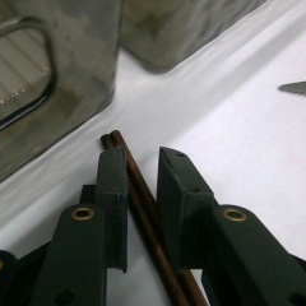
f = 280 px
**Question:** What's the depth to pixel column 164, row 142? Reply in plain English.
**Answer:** 129 mm, roughly.

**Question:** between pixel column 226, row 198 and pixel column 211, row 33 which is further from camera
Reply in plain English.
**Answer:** It would be pixel column 211, row 33.

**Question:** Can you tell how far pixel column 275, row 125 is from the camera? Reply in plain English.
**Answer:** Somewhere near 142 mm.

